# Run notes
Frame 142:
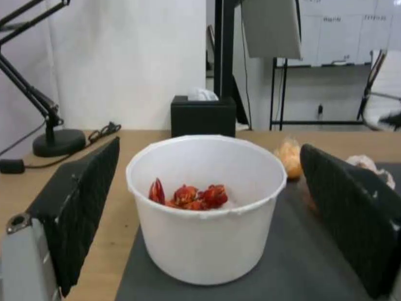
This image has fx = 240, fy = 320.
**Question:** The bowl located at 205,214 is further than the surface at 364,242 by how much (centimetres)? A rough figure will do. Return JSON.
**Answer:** {"result_cm": 16}

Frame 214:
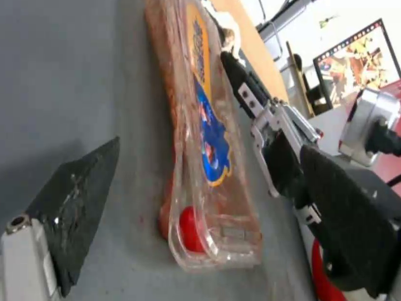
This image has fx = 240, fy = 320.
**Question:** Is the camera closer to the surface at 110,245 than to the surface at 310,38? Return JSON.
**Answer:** {"result": true}

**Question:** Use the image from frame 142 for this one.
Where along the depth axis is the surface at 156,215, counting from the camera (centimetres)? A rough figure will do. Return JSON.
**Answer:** {"result_cm": 27}

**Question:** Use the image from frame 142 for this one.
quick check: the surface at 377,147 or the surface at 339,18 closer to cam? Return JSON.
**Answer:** {"result": "surface at 377,147"}

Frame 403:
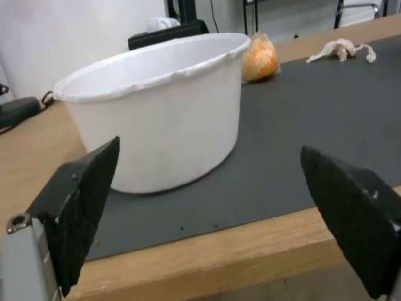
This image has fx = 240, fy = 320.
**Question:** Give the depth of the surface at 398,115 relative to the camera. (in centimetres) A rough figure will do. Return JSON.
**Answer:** {"result_cm": 29}

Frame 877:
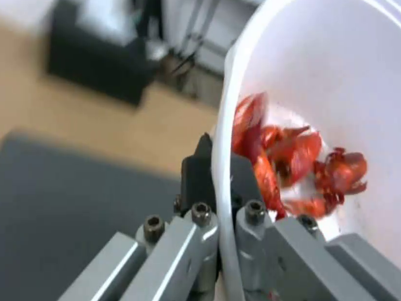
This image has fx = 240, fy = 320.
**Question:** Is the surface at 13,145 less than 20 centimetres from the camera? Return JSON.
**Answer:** {"result": false}

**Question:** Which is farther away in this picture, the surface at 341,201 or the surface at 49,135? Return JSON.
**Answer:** {"result": "surface at 49,135"}

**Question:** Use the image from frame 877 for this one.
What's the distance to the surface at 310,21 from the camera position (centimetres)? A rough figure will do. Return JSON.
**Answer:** {"result_cm": 18}

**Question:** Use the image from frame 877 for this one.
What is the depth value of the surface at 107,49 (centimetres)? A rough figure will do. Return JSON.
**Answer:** {"result_cm": 44}

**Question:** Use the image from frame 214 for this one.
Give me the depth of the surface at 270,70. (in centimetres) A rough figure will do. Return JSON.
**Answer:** {"result_cm": 74}

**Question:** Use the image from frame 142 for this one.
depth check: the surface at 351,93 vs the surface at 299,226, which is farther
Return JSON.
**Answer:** {"result": "surface at 351,93"}

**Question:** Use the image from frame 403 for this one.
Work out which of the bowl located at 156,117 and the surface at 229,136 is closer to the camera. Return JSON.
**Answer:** {"result": "bowl located at 156,117"}

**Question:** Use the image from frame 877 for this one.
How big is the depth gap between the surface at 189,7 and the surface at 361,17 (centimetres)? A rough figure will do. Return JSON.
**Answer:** {"result_cm": 255}

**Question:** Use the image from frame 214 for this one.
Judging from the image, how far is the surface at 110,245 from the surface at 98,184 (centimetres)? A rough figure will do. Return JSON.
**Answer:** {"result_cm": 3}

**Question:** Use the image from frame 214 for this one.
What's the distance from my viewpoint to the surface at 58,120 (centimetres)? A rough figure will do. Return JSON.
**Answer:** {"result_cm": 12}

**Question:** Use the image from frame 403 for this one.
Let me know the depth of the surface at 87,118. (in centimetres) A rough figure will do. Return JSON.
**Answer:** {"result_cm": 21}

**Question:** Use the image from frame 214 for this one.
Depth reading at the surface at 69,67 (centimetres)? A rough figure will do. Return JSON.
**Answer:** {"result_cm": 13}

